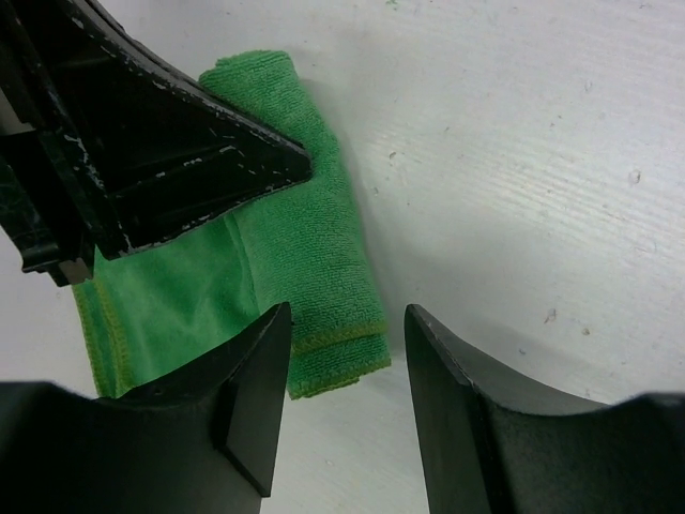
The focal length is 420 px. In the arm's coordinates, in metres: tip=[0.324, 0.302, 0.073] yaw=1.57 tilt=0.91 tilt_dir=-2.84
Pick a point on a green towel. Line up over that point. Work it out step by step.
Green towel: pixel (161, 305)
Going straight down, the gripper lands at: (372, 305)
Gap right in the picture ~ -0.124 m
Gap up in the picture ~ -0.006 m
Picture right, in the arm's axes = (cos(yaw), sin(yaw)) = (cos(1.57), sin(1.57)) = (0.001, 1.000)
Picture up, in the arm's axes = (-sin(yaw), cos(yaw)) = (-1.000, 0.001)
Move = gap right * picture right + gap up * picture up = -0.124 * (0.001, 1.000) + (-0.006) * (-1.000, 0.001) = (0.006, -0.124) m
Goal = tip + move = (0.324, 0.302) + (0.006, -0.124) = (0.330, 0.178) m
Distance to move = sqrt(0.006**2 + (-0.124)**2) = 0.124 m
Lined up before the move (within 0.02 m)? 0.124 >= 0.02, so no
